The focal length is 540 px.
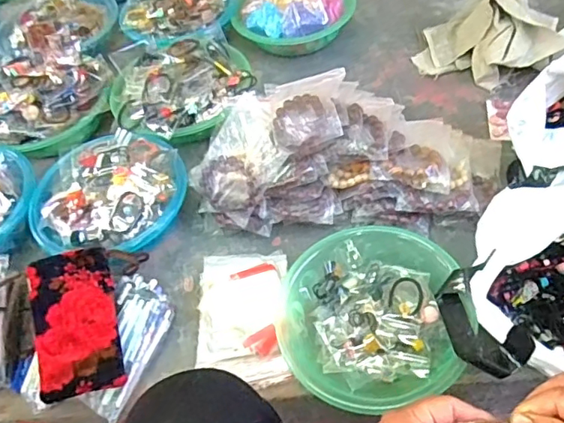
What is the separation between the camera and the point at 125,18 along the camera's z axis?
3.486 ft

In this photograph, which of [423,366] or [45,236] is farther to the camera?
[45,236]

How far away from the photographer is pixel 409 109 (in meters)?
0.926

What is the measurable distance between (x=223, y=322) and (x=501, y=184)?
455 mm

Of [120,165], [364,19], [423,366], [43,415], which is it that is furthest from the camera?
[364,19]

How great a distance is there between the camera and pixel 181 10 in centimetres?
103.4

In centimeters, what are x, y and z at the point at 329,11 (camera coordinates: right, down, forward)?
(9.2, -37.8, 100.7)

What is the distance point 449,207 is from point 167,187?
406 mm

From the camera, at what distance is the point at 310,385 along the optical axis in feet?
2.007

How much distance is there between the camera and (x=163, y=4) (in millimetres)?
1056

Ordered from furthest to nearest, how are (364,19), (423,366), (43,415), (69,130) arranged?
1. (364,19)
2. (69,130)
3. (43,415)
4. (423,366)

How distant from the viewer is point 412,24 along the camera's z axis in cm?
107.4

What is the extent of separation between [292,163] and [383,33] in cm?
44.2

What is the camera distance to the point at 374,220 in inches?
30.48

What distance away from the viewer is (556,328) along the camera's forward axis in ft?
2.023

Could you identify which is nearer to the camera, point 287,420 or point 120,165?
point 287,420

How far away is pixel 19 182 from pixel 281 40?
19.63 inches

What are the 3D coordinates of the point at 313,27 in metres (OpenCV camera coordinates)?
(0.060, -0.337, 0.979)

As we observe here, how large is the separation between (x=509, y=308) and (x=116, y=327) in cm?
49.2

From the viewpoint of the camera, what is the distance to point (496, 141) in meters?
0.847

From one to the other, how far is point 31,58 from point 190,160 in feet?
1.124

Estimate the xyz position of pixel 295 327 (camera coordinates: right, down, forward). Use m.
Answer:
(0.019, 0.149, 0.691)

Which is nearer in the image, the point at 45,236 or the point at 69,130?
the point at 45,236
